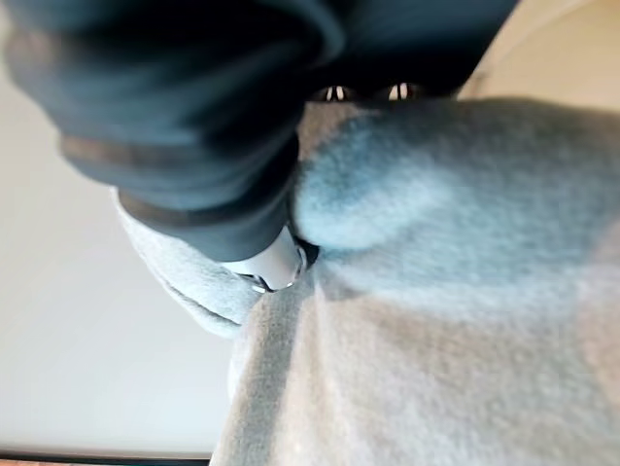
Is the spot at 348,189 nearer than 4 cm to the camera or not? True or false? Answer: false
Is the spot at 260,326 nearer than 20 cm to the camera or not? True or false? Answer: true
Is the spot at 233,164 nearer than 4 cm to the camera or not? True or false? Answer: false
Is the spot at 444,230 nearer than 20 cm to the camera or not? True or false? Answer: true
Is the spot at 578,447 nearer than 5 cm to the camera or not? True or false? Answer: false
